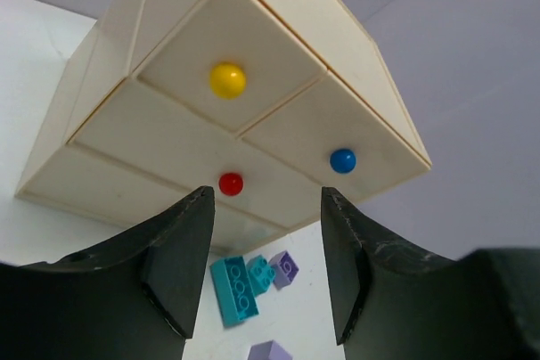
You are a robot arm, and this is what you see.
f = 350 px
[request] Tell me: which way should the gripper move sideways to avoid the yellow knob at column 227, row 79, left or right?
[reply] Right
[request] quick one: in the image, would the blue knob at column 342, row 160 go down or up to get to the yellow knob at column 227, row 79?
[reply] Up
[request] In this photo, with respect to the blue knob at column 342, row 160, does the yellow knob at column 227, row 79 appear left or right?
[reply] Left
